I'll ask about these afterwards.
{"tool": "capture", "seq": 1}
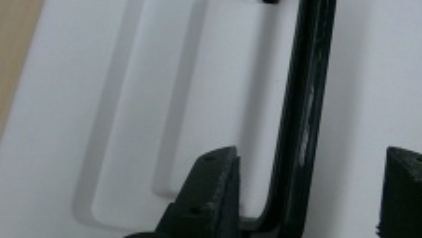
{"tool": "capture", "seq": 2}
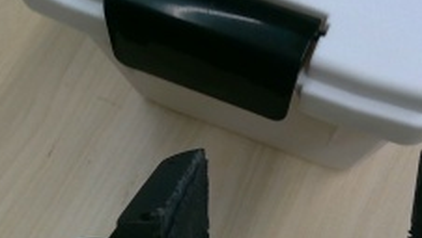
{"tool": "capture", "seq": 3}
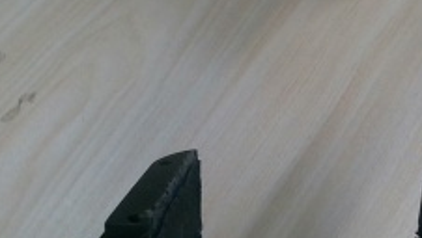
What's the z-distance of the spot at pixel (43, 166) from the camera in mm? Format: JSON {"value_mm": 189}
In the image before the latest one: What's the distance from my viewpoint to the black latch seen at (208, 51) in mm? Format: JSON {"value_mm": 134}
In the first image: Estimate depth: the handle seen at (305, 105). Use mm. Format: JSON {"value_mm": 91}
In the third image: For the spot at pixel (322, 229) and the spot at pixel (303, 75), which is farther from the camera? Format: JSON {"value": "spot at pixel (303, 75)"}
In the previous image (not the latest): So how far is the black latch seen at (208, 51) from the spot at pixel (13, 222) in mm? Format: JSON {"value_mm": 200}
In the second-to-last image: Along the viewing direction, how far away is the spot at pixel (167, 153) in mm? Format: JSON {"value_mm": 270}
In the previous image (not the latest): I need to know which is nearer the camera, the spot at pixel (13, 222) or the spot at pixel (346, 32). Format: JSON {"value": "spot at pixel (346, 32)"}
